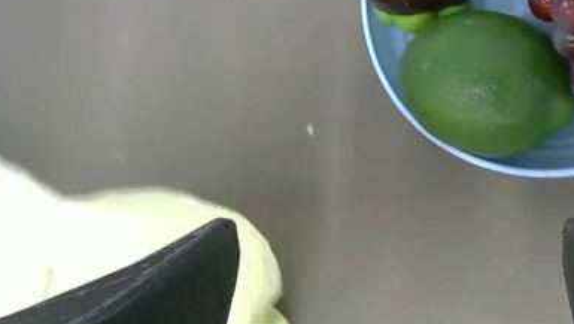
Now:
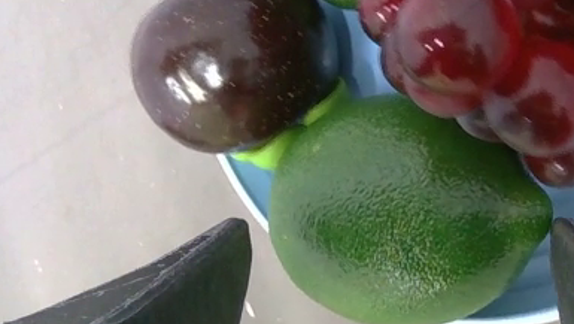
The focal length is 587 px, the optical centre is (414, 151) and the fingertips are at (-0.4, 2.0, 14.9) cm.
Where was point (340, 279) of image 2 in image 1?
[442, 101]
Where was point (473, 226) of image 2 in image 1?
[535, 99]
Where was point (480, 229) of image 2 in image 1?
[538, 103]
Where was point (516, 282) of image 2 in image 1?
[539, 146]
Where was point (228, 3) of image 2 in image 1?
out of view
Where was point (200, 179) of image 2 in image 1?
[315, 27]
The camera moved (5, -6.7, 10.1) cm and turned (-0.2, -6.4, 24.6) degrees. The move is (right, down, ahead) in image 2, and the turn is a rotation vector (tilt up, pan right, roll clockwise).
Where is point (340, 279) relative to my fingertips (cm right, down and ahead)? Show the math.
Same point in image 1: (442, 101)
Lens distortion: small
Without the rotation = (442, 101) rotated by (0.2, 6.4, -24.6) degrees = (482, 77)
Shift in y = 77 - 279 = -202 px
Pixels from centre = 77 - 151 = -74 px
Depth = (focal length * move down - pixels from centre * move ahead) / shift = (587 * (-6.7) - (-74) * 10.1) / (-202) = (-3932.9 - (-747.4)) / (-202) = -3185.5 / (-202) = 15.8 cm
Right of the camera = (x - centre x) * depth / focal length = (340 - 414) * 15.8 / 587 = -2.0 cm
Down from the camera = (y - centre y) * depth / focal length = (279 - 151) * 15.8 / 587 = 3.4 cm
From the fingertips = (right, down, depth) - fingertips = (-2.0, 3.4, 15.8) - (-0.4, 2.0, 14.9) = (-1.6, 1.4, 0.9) cm
Is that point where the fingertips would close? maybe
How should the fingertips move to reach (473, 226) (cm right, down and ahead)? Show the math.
Same point in image 1: (535, 99)
Lens distortion: small
Without the rotation = (535, 99) rotated by (0.2, 6.4, -24.6) degrees = (569, 35)
Shift in y = 35 - 226 = -191 px
Pixels from centre = 35 - 151 = -116 px
Depth = (focal length * move down - pixels from centre * move ahead) / shift = (587 * (-6.7) - (-116) * 10.1) / (-191) = (-3932.9 - (-1171.6)) / (-191) = -2761.3 / (-191) = 14.5 cm
Right of the camera = (x - centre x) * depth / focal length = (473 - 414) * 14.5 / 587 = 1.5 cm
Down from the camera = (y - centre y) * depth / focal length = (226 - 151) * 14.5 / 587 = 1.9 cm
From the fingertips = (right, down, depth) - fingertips = (1.5, 1.9, 14.5) - (-0.4, 2.0, 14.9) = (1.9, -0.1, -0.4) cm
Is that point where the fingertips would close? yes
